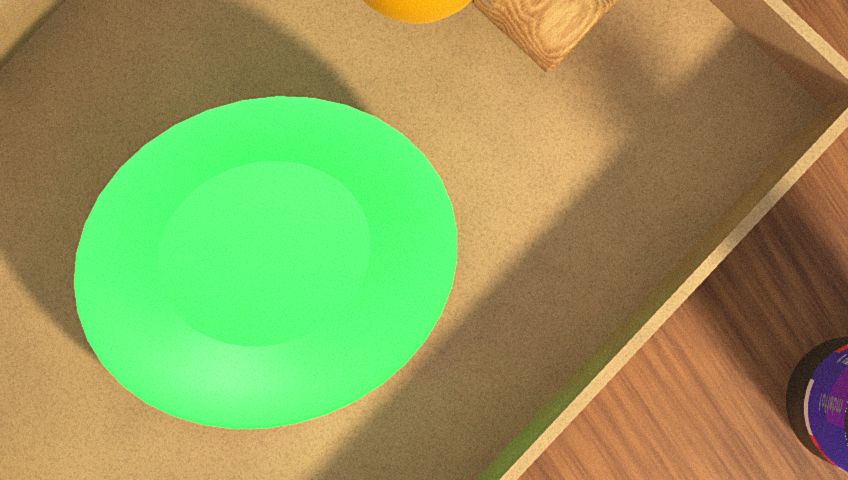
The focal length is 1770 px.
### What's the camera depth reading for pixel 419,419 in cm? No need to be exact. Don't use digits.
Eighty-two centimetres

### What distance is the plate at 265,262 from the camera at in cm? No need to be exact. Don't use digits.
Seventy-eight centimetres

### Where along the depth axis is pixel 580,85, counting from the camera in cm? No need to be exact. Don't use digits.
Eighty-two centimetres

### Quick one: depth of pixel 411,417 in cm? No need to be exact. Don't use digits.
Eighty-two centimetres

### Please tell me the depth of pixel 607,35 as seen from the camera. Measure in cm. No need to be exact. Don't use digits.
Eighty-two centimetres

